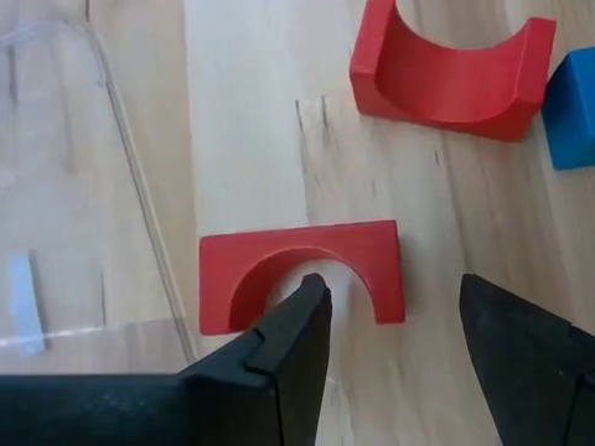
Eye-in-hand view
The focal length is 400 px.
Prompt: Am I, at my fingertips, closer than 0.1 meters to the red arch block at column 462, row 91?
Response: Yes

